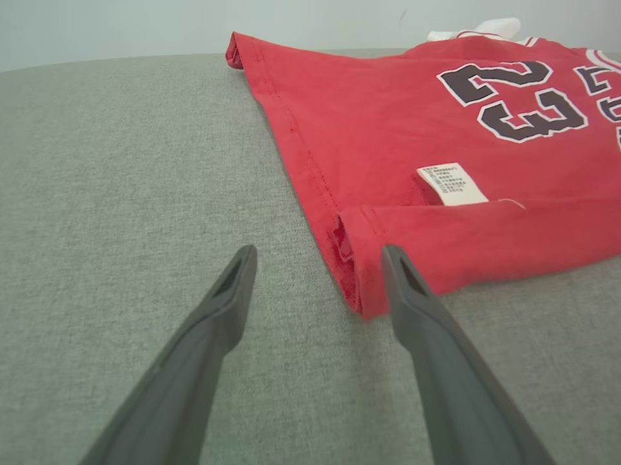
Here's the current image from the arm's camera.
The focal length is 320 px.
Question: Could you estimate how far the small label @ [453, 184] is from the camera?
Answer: Somewhere near 16.7 centimetres.

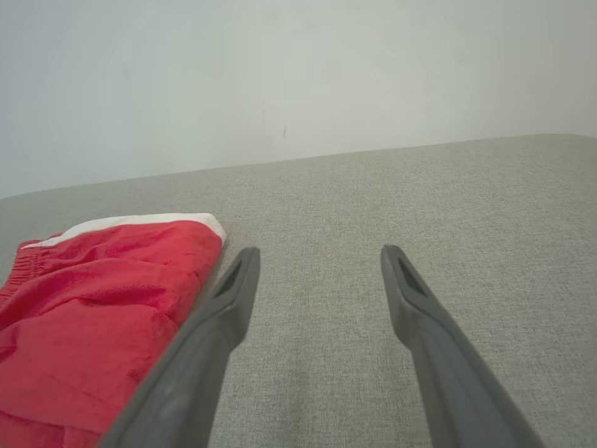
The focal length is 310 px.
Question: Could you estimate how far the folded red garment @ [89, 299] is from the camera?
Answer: Somewhere near 19.5 centimetres.

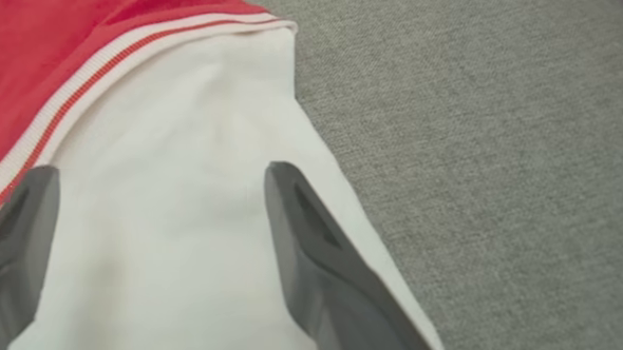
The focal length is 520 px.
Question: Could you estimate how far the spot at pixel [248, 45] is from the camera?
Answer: Somewhere near 15.7 centimetres.

